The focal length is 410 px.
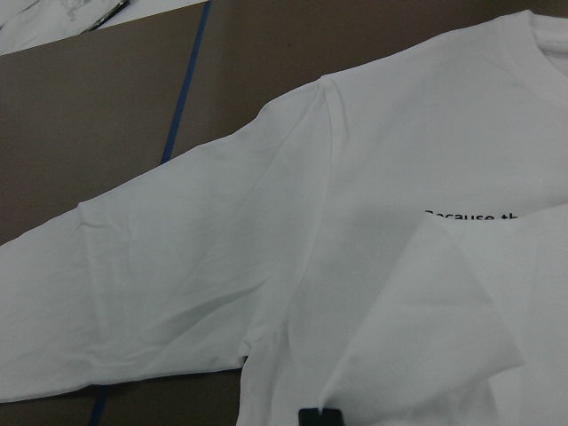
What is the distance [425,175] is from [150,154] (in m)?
0.27

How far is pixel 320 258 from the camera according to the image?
1.012 feet

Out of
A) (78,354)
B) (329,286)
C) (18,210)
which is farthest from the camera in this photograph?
(18,210)

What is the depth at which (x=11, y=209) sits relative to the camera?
459 millimetres

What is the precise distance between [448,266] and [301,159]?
0.15 meters

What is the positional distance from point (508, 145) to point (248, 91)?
0.25 m

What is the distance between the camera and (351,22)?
0.42 m

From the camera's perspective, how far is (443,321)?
0.810 feet

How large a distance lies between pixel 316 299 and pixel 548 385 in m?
0.14

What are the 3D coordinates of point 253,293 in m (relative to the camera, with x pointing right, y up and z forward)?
(-0.024, -0.062, 0.313)

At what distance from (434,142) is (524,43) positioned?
0.12 meters

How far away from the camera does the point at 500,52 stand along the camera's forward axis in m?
0.34

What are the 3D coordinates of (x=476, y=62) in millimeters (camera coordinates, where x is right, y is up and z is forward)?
(161, 125, 345)

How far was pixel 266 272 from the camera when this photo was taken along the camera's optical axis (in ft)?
1.04

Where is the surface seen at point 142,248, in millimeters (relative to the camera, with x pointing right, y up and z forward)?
(-129, -34, 370)

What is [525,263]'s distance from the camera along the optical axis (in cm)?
26.0

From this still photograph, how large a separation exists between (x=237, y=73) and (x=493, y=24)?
24.7 cm

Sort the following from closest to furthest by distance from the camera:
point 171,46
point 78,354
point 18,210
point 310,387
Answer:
1. point 310,387
2. point 78,354
3. point 18,210
4. point 171,46

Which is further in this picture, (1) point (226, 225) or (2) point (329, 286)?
(1) point (226, 225)

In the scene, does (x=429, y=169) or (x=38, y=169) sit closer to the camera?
(x=429, y=169)

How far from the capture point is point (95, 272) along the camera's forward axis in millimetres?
375

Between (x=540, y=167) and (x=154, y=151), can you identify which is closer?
(x=540, y=167)

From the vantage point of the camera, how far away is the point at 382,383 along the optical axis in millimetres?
222
